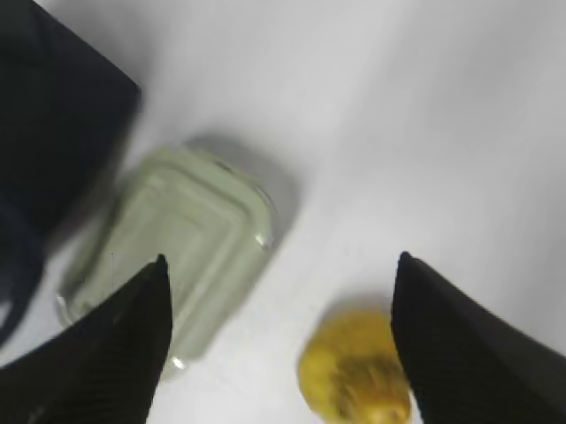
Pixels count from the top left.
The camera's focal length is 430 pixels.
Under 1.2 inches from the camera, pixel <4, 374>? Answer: no
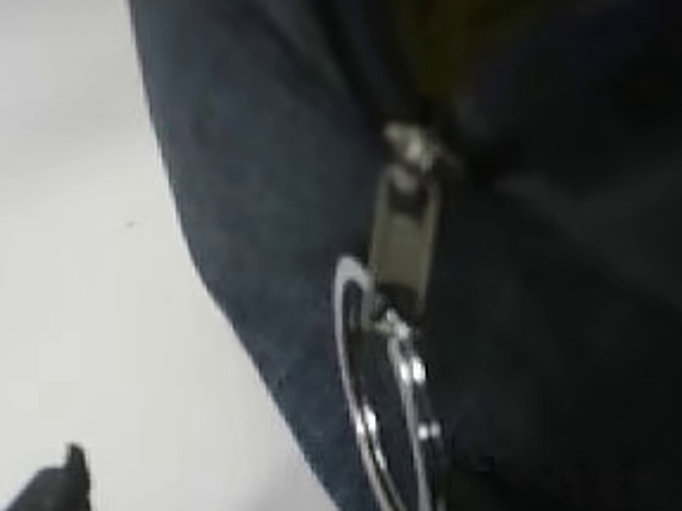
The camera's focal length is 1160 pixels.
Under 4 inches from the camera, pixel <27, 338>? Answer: no
